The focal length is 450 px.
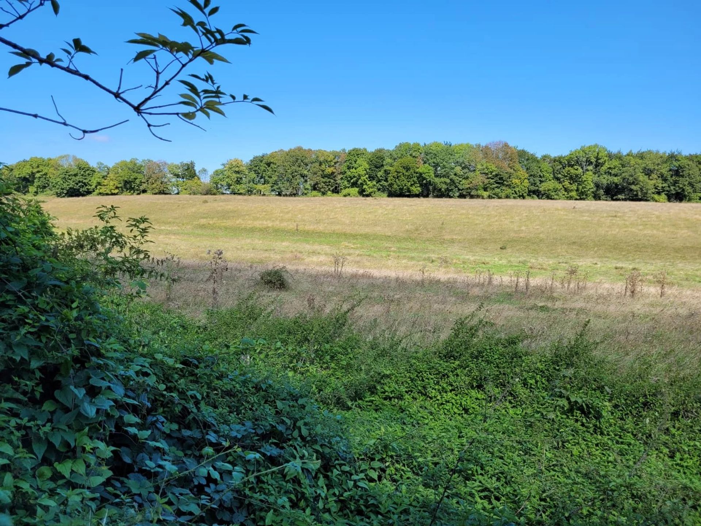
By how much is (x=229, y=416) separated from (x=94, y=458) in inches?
56.6

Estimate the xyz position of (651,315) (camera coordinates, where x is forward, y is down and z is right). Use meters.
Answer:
(13.22, 1.55, 8.86)

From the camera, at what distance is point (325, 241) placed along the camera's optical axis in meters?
43.6

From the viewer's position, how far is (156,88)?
6.01ft

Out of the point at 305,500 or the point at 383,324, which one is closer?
the point at 305,500

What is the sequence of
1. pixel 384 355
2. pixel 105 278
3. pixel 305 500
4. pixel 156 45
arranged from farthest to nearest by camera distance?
pixel 384 355
pixel 105 278
pixel 305 500
pixel 156 45

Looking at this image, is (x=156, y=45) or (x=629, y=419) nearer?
(x=156, y=45)

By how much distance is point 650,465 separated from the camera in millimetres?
5516

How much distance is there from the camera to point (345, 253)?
111 feet

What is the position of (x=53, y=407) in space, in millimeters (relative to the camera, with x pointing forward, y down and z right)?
(2969, 956, -1963)

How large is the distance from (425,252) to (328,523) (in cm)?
3529

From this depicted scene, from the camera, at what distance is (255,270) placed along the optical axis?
2002cm

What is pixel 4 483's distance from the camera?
217cm

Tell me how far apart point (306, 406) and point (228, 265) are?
18419 millimetres

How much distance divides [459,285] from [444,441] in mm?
13641

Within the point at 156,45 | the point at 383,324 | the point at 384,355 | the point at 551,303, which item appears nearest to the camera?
the point at 156,45

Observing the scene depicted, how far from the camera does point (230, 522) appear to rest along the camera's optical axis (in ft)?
10.9

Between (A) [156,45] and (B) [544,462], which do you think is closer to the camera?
(A) [156,45]

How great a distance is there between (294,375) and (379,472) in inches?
91.5

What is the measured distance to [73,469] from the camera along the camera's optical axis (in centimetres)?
276

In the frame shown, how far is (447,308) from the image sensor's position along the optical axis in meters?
13.2

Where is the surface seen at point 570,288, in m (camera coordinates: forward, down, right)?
(19.06, 1.09, 9.33)

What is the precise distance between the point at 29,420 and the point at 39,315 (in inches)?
26.5
